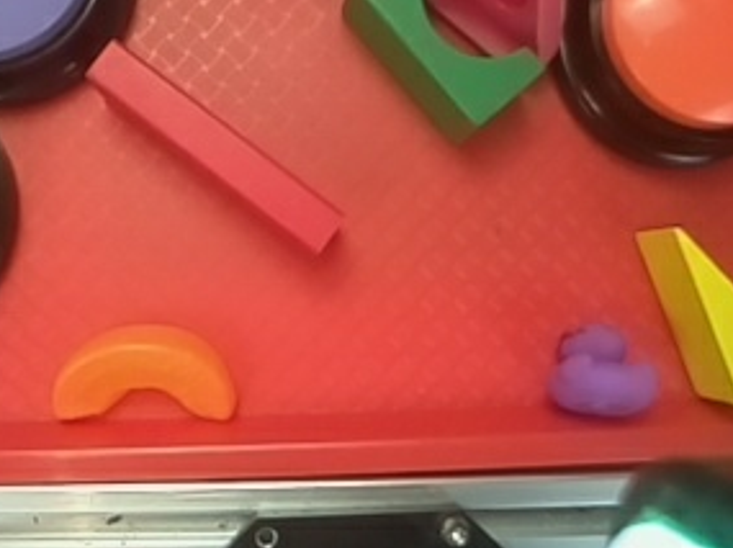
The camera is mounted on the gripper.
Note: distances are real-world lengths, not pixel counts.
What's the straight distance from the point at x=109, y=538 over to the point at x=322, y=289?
approx. 4.3 inches
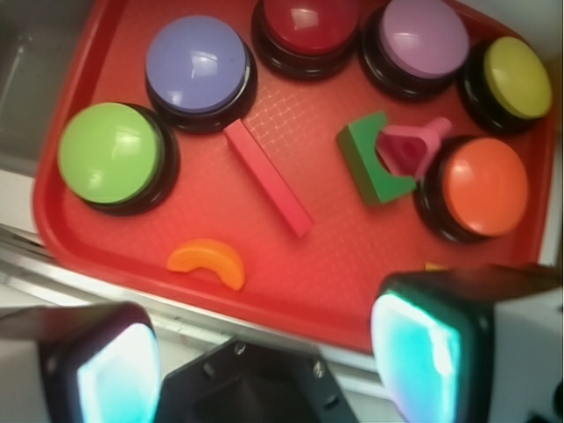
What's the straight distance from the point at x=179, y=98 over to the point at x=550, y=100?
approx. 11.7 inches
